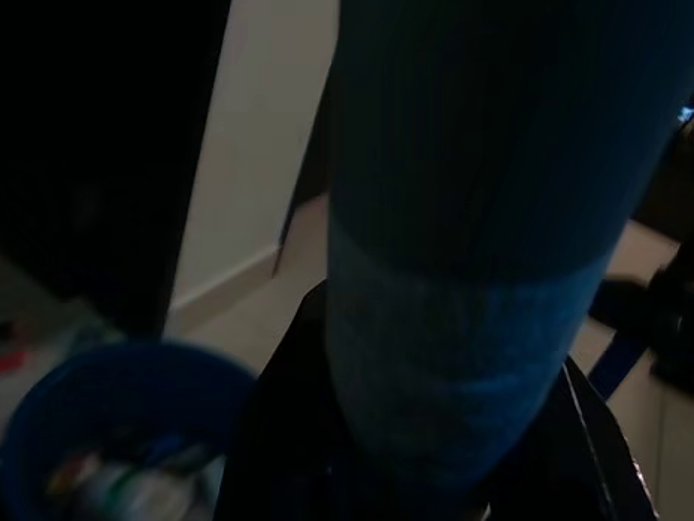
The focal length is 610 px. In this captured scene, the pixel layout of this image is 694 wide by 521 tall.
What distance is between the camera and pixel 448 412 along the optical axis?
0.06 m

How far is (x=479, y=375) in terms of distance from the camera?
0.06 meters

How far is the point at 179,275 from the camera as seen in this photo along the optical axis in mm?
968

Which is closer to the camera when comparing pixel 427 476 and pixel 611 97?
pixel 611 97

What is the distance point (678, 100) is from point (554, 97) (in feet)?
0.04

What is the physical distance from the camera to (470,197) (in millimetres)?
51

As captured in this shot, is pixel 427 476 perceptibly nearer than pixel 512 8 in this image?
No

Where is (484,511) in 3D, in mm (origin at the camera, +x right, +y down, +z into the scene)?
(17, 31, 76)

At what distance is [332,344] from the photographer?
0.208 ft

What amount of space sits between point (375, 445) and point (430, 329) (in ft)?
0.06

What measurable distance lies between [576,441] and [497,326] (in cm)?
2.0

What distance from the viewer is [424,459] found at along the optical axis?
0.209ft

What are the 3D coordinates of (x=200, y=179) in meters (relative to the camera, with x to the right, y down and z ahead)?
(-0.210, -0.116, 0.871)

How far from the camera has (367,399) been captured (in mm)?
62

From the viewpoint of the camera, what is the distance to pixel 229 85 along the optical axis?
816 millimetres

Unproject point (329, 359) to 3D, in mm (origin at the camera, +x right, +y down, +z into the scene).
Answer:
(-2, 11, 67)

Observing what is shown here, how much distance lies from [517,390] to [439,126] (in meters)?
0.03

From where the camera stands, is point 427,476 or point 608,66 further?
point 427,476

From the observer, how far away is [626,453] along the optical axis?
65 mm
